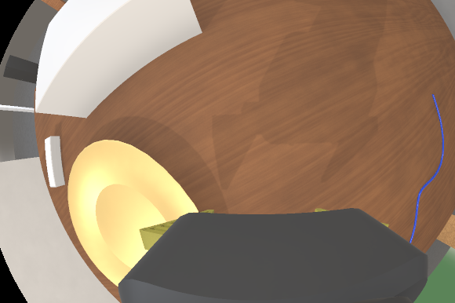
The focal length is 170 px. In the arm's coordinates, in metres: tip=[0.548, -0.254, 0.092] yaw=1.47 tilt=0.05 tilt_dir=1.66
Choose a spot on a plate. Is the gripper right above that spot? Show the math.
Plate: at (120, 203)
Spot straight below the gripper: (263, 204)
Offset right in the picture ≈ -0.140 m
Offset up in the picture ≈ -0.006 m
Picture right, in the arm's axes = (cos(yaw), sin(yaw)) = (cos(1.47), sin(1.47)) = (0.101, 0.995)
Picture up, in the arm's axes = (-sin(yaw), cos(yaw)) = (-0.995, 0.101)
Move = offset right · picture right + offset up · picture up = -0.140 · (0.101, 0.995) + (-0.006) · (-0.995, 0.101) = (-0.008, -0.140) m
Goal = tip + move = (0.548, -0.254) + (-0.008, -0.140) = (0.540, -0.394) m
Length of the move = √((-0.008)² + (-0.140)²) = 0.140 m
Lined up (within 0.02 m)? 0.140 ≥ 0.02, so no
